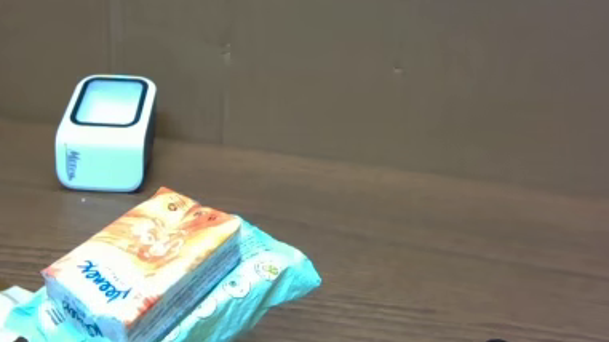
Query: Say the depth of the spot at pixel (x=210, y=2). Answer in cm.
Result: 58.6
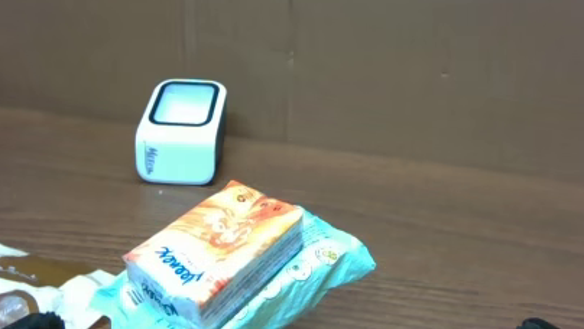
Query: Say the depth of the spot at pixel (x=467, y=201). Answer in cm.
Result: 53.0
